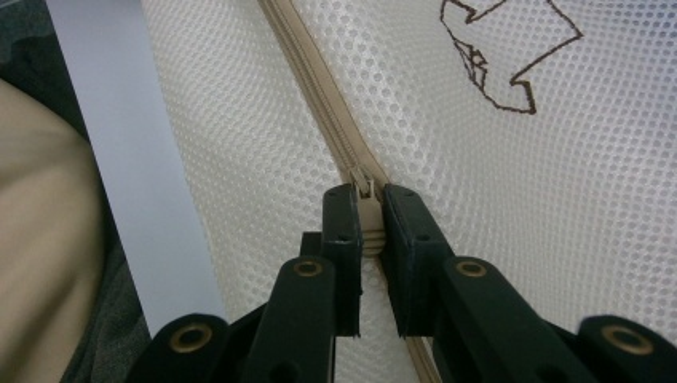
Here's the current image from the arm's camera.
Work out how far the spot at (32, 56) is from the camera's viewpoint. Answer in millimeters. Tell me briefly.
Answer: Measured from the camera, the spot at (32, 56) is 272 millimeters away.
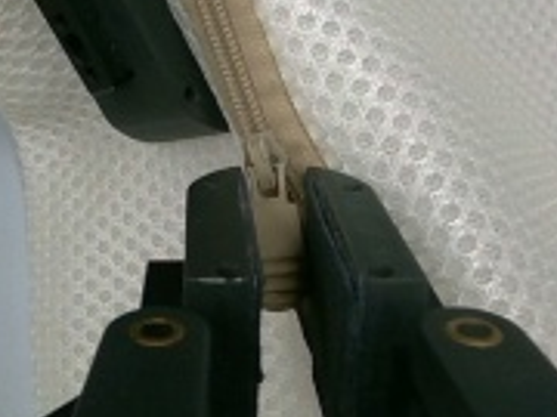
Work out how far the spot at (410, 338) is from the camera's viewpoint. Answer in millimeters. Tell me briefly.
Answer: Measured from the camera, the spot at (410, 338) is 73 millimeters away.
